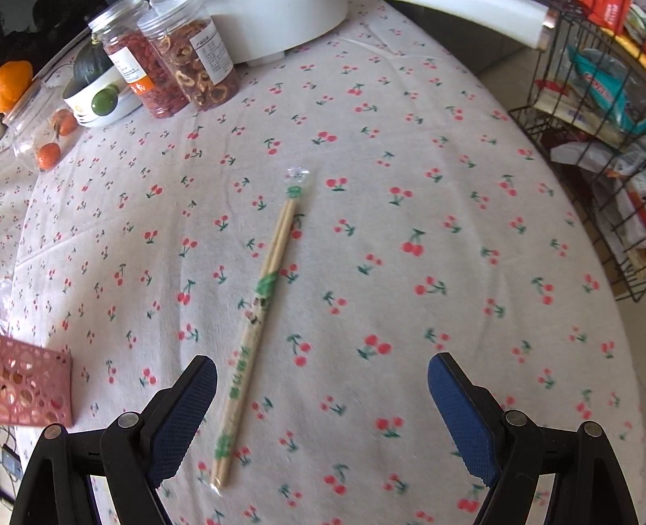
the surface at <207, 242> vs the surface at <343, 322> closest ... the surface at <343, 322>
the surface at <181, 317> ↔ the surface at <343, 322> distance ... 4 in
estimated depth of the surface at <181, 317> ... 7 in
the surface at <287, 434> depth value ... 6 in
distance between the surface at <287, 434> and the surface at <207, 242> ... 5 in
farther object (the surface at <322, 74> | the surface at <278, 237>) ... the surface at <322, 74>
